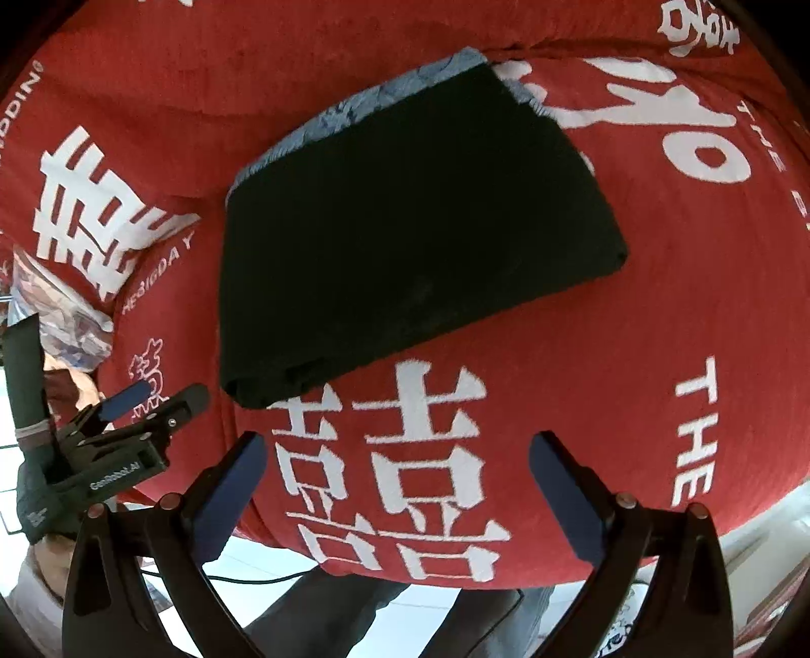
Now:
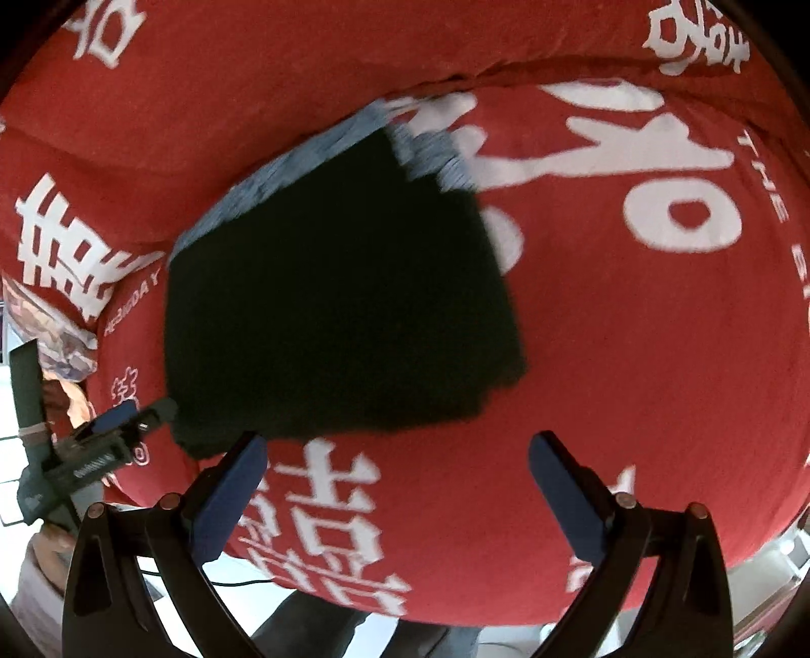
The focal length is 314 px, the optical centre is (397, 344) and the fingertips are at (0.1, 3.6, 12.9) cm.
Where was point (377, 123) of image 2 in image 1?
[477, 59]
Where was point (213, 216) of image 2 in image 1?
[294, 138]
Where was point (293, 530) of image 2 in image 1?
[368, 485]
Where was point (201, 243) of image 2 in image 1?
[278, 165]
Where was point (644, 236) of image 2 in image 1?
[681, 168]
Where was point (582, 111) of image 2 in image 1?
[617, 79]
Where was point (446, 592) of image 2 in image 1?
[544, 540]
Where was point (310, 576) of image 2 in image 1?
[379, 546]
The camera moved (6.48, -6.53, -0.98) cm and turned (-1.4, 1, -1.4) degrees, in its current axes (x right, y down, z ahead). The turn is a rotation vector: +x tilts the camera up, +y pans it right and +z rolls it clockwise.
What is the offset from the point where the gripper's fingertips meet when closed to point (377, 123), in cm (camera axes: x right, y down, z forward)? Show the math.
Match in image 1: (477, 59)
Lens distortion: too large to triangulate
Depth by eye ≈ 14.5 cm
Right of the camera ≈ -1.1 cm
Down from the camera ≈ -12.6 cm
Offset = (right, down, depth) − fingertips = (-1.1, -12.6, 14.5) − (0.1, 3.6, 12.9) = (-1.2, -16.2, 1.6) cm
Between the fingers? no
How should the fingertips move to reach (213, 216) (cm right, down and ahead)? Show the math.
Match in image 1: (294, 138)
Lens distortion: too large to triangulate
Depth by eye ≈ 19.7 cm
Right of the camera ≈ -14.2 cm
Down from the camera ≈ -9.9 cm
Offset = (right, down, depth) − fingertips = (-14.2, -9.9, 19.7) − (0.1, 3.6, 12.9) = (-14.3, -13.5, 6.8) cm
Between the fingers? no
